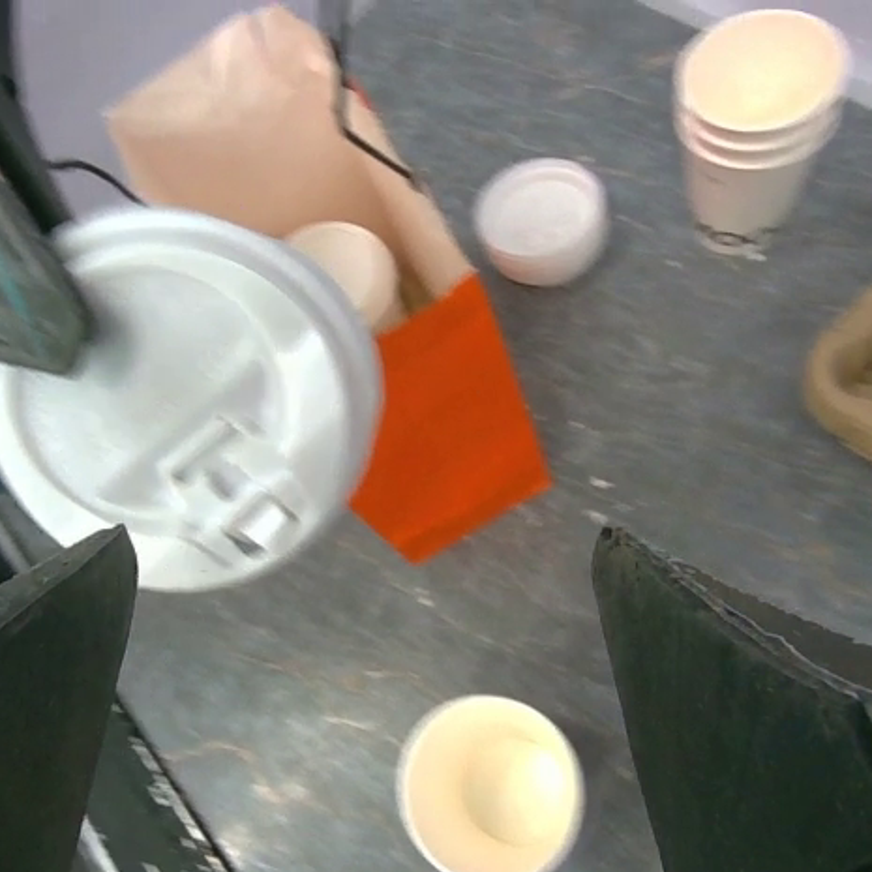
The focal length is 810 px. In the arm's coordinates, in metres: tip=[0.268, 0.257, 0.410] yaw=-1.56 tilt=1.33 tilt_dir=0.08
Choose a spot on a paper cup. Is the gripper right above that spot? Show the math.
Paper cup: pixel (488, 769)
Going straight down, the gripper lands at: (534, 721)
Gap right in the image ~ -0.027 m
Gap up in the image ~ -0.022 m
Image right, in the arm's axes = (cos(yaw), sin(yaw)) = (cos(-1.56), sin(-1.56)) = (0.011, -1.000)
Image up, in the arm's axes = (-sin(yaw), cos(yaw)) = (1.000, 0.011)
Move = gap right * image right + gap up * image up = -0.027 * (0.011, -1.000) + (-0.022) * (1.000, 0.011) = (-0.022, 0.027) m
Target = tip + move = (0.268, 0.257) + (-0.022, 0.027) = (0.246, 0.284) m
Length of the move = sqrt((-0.022)**2 + 0.027**2) = 0.035 m
Lined up (within 0.02 m)? 0.035 >= 0.02, so no
